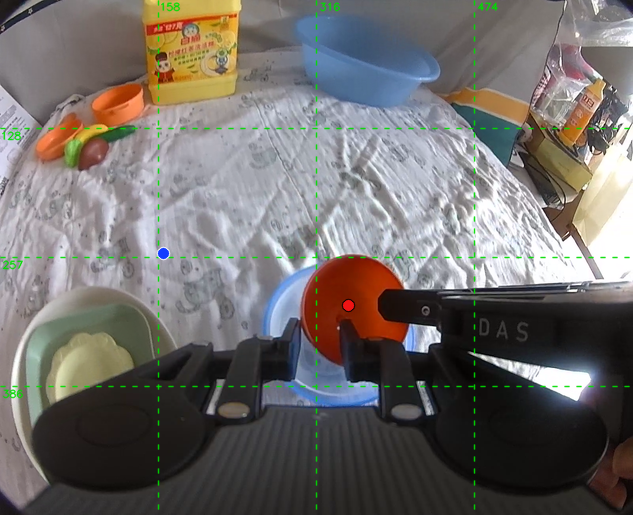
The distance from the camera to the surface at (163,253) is 24.9 cm.
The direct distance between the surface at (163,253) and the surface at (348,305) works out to 18.5 cm.
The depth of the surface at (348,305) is 16.3 cm.
